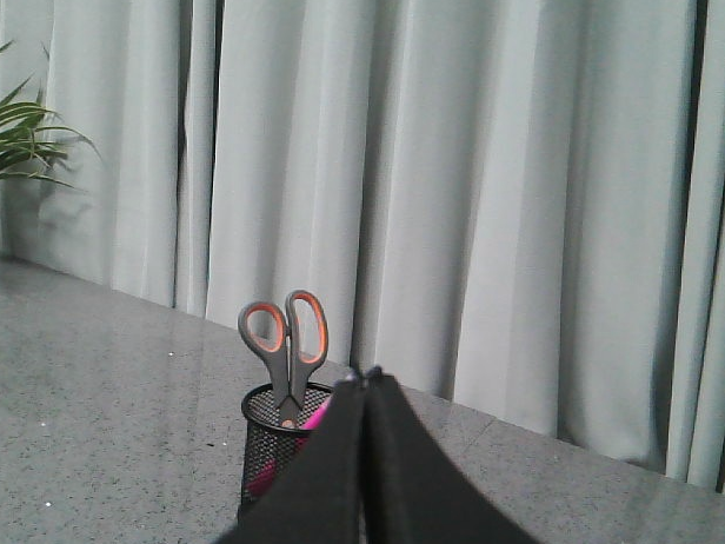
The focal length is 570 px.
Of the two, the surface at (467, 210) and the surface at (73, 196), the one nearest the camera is the surface at (467, 210).
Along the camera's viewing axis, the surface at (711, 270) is 0.590 m out.
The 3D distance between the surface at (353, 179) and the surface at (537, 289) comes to 0.284 m.
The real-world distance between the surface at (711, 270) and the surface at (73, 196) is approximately 1.002 m.
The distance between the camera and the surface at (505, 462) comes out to 0.608 m.
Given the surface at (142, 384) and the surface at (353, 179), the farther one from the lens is the surface at (353, 179).
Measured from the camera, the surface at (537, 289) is 0.669 m away.
